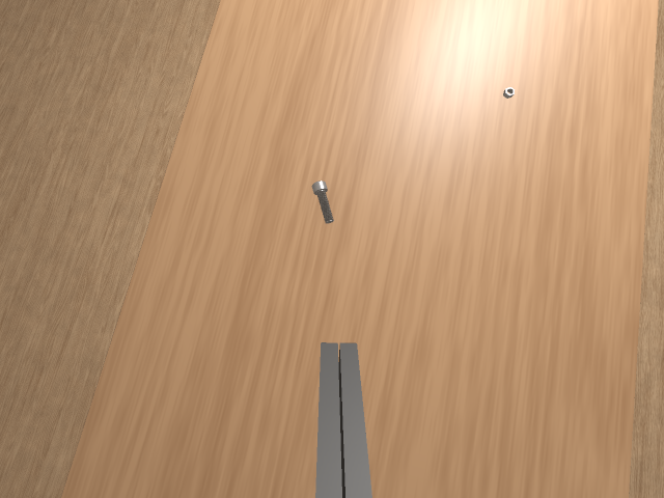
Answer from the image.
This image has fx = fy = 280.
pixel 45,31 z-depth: 138 cm
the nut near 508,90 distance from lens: 32 cm
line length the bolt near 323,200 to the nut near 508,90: 25 cm
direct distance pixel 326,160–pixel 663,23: 193 cm
